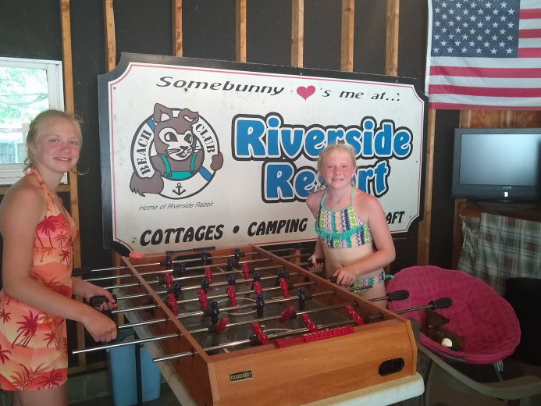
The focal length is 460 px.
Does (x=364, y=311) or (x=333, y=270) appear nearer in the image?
(x=364, y=311)

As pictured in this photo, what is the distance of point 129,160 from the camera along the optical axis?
284 centimetres

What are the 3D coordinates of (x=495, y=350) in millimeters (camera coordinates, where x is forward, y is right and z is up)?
(2389, 1166, -768)

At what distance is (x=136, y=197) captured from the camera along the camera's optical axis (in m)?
2.88

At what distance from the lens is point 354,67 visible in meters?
3.69

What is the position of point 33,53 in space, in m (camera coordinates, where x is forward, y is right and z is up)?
(2.64, -1.38, 0.87)

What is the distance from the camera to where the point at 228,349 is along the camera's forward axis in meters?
1.47

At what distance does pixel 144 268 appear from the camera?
234cm

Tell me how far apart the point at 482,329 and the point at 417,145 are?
168 cm

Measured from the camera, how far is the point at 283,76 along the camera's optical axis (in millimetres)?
3244

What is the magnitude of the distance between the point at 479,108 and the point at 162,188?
2.75 m

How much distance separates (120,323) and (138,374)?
1.04 meters

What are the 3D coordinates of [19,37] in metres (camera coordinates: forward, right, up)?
(2.60, -1.44, 0.95)

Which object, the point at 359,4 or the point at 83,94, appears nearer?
the point at 83,94

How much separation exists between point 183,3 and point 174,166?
109 centimetres

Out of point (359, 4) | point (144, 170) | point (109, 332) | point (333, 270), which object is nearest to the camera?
point (109, 332)

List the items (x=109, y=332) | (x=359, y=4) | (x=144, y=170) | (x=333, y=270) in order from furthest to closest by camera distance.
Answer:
(x=359, y=4) → (x=144, y=170) → (x=333, y=270) → (x=109, y=332)

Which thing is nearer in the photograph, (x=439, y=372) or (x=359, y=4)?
(x=439, y=372)

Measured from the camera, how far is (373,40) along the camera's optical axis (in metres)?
3.73

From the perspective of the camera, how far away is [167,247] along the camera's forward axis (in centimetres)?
299

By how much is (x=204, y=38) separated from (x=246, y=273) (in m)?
1.77

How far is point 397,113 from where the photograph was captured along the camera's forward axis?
3728 mm

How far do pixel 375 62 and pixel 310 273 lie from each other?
2338 millimetres
